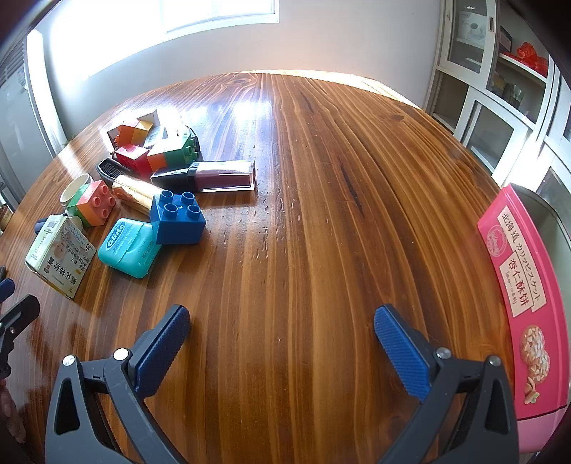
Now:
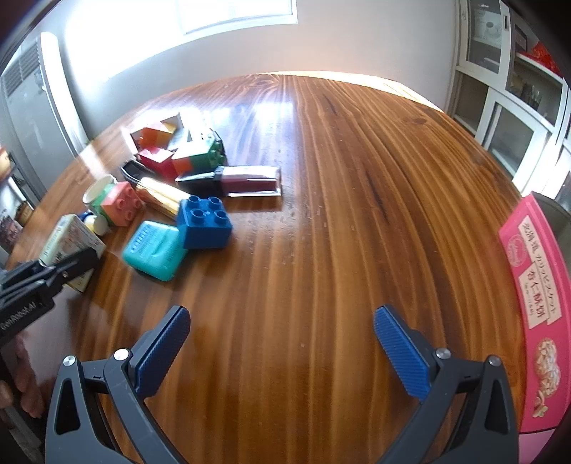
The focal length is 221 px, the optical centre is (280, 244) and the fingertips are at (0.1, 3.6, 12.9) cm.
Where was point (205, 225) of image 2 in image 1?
[178, 220]
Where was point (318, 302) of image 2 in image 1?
[293, 295]
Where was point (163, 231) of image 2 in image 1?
[137, 228]
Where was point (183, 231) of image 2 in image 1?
[157, 226]
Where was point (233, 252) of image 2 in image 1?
[206, 247]
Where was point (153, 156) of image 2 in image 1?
[129, 154]
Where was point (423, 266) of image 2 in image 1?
[400, 257]
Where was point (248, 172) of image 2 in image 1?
[222, 167]
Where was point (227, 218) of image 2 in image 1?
[200, 213]
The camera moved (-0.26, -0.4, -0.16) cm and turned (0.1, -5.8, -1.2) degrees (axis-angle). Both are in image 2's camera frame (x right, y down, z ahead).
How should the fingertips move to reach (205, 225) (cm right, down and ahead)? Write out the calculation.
Match in image 1: (178, 220)
Lens distortion: small
Without the rotation = (178, 220) rotated by (-0.1, 5.8, 1.2) degrees = (205, 220)
Disparity in y = 220 − 225 = -5 px, too small to triangulate
Depth ≈ 12.9 cm
Right of the camera ≈ -4.6 cm
Down from the camera ≈ -1.1 cm
Offset = (right, down, depth) − fingertips = (-4.6, -1.1, 12.9) − (0.1, 3.6, 12.9) = (-4.7, -4.7, 0.0) cm
Would the fingertips close on that exact spot? no
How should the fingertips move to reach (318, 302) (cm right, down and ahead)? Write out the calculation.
Match in image 1: (293, 295)
Lens distortion: small
Without the rotation = (293, 295) rotated by (-0.1, 5.8, 1.2) degrees = (315, 296)
Disparity in y = 296 − 302 = -6 px, too small to triangulate
Depth ≈ 12.2 cm
Right of the camera = (x − centre x) × depth ÷ focal length = (318 − 280) × 12.2 ÷ 221 = 2.1 cm
Down from the camera = (y − centre y) × depth ÷ focal length = (302 − 244) × 12.2 ÷ 221 = 3.2 cm
Offset = (right, down, depth) − fingertips = (2.1, 3.2, 12.2) − (0.1, 3.6, 12.9) = (2.0, -0.4, -0.7) cm
Would the fingertips close on that exact spot? maybe
